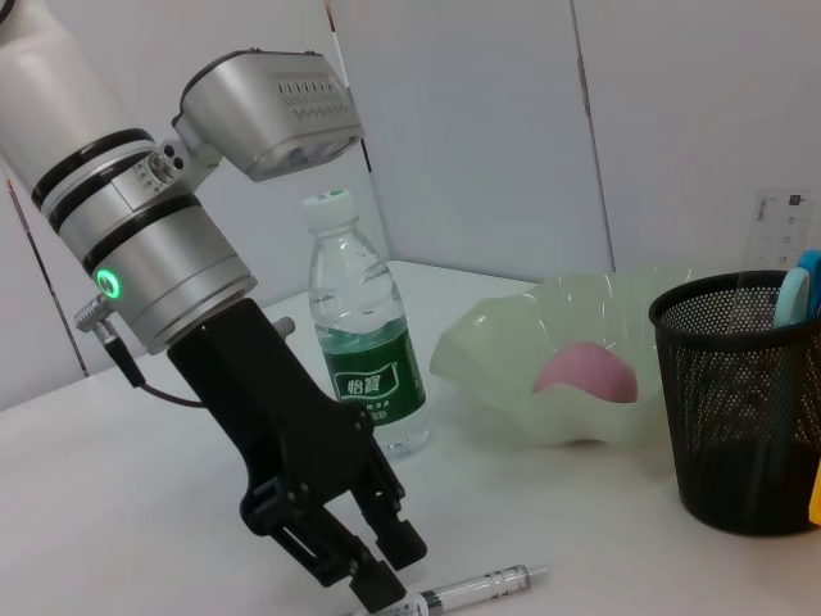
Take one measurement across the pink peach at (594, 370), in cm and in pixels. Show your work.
Real size ≈ 5.4 cm
Opposite edges: (547, 364), (635, 376)
Apparent size = √((635 − 547)² + (376 − 364)²) = 89 px
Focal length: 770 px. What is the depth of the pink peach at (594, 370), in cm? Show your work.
Depth = focal length × real size ÷ apparent size = 770 × 5.4 ÷ 89 = 46.7 cm
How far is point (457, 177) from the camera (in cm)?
84.7
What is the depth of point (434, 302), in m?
0.824
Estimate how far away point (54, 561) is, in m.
0.493
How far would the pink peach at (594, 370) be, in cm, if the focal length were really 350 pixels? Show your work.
Depth = focal length × real size ÷ apparent size = 350 × 5.4 ÷ 89 = 21.2 cm
